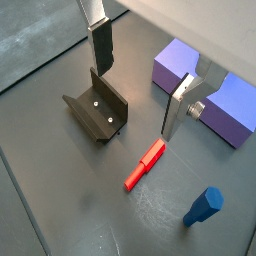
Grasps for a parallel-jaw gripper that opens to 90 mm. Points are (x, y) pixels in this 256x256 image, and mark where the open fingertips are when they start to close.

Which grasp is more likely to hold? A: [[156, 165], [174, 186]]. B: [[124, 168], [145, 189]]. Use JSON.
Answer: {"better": "B", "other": "misses"}

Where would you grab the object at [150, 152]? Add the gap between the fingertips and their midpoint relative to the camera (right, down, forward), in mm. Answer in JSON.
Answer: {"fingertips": [[136, 156], [152, 176]], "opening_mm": 44, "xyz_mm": [38, 57, 309]}

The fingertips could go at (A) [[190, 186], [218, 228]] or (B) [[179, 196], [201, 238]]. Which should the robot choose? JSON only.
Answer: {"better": "A", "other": "slips"}

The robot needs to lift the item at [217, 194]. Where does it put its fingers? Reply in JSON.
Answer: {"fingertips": [[193, 187], [215, 227]]}

